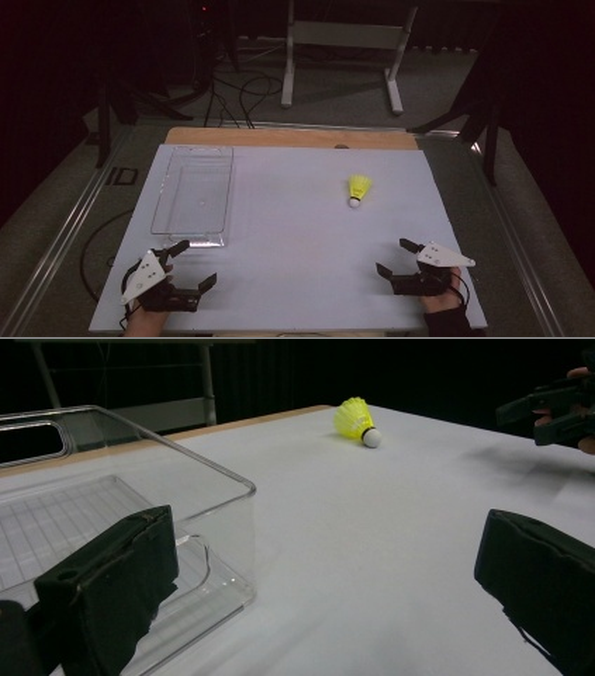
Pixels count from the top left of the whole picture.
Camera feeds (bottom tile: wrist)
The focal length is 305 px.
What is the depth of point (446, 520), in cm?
28.5
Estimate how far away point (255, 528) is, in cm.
26.0
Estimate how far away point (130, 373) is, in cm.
138.1
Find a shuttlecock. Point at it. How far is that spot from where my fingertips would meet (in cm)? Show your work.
Where the fingertips would meet: at (325, 525), depth ≈ 11.2 cm
Shuttlecock: at (357, 419), depth ≈ 46.1 cm
Forward = object depth - fingertip depth = 46.1 - 11.2 = 34.9 cm
Right of the fingertips ≈ 8.2 cm
Down from the fingertips ≈ -13.9 cm
Total distance = sqrt(forward^2 + right^2 + down^2) = sqrt(34.9^2 + 8.2^2 + (-13.9)^2) = 38.5 cm
